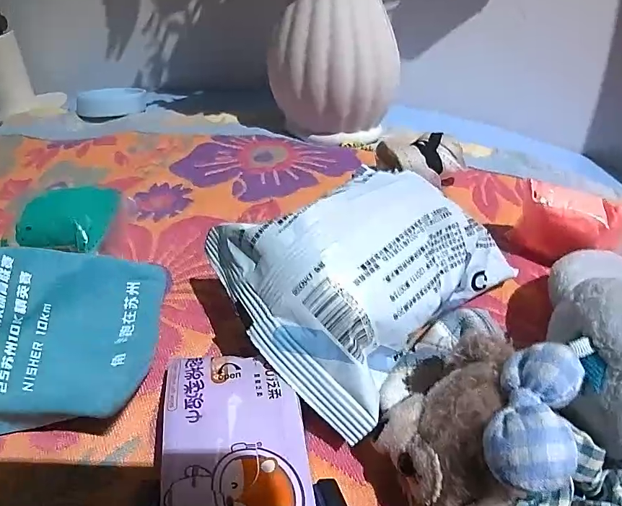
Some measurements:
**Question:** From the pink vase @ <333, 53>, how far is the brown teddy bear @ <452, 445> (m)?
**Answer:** 0.243

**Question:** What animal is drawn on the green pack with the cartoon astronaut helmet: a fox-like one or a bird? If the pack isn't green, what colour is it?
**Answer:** Purple

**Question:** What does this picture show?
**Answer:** A table with a bright floral cloth holds a white plastic packet, a purple pack, a teal cloth item, plush toys and a ribbed pale vase.

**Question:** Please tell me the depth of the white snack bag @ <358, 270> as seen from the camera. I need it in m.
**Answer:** 0.129

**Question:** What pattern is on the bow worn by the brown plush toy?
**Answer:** Blue and white checks

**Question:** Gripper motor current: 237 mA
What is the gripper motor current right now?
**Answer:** The gripper motor current is 237 mA.

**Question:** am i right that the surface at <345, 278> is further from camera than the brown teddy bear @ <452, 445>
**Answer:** Yes.

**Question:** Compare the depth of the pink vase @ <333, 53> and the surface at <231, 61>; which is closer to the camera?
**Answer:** pink vase @ <333, 53>

